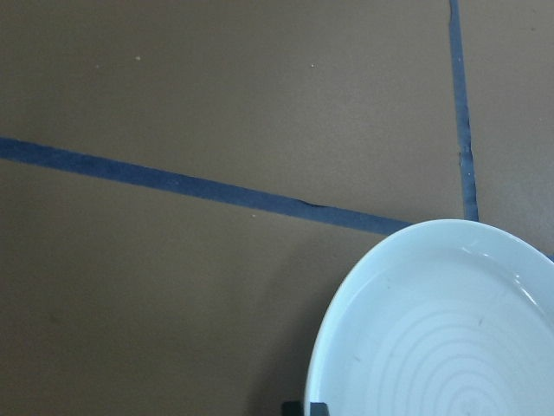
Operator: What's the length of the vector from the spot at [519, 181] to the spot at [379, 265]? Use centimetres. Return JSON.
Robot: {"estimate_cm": 13.0}
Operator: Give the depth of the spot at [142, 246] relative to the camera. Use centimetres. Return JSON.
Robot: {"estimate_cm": 17.4}
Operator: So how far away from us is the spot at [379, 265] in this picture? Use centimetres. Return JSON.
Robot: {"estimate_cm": 19.0}
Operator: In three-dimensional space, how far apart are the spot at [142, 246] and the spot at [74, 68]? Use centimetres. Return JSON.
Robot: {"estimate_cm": 9.4}
